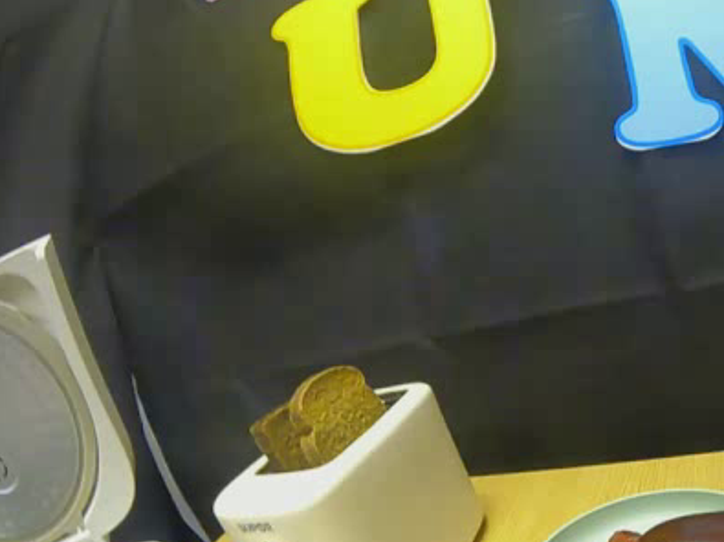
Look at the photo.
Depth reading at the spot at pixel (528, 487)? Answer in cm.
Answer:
56 centimeters
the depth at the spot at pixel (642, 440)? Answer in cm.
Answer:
56 centimeters
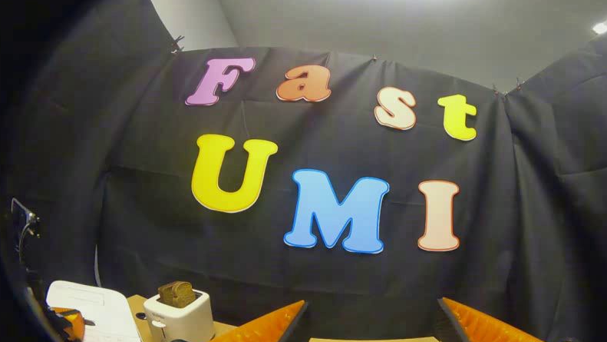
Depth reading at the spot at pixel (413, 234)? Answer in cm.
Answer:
76 centimeters
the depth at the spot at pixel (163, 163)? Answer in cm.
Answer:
90 centimeters
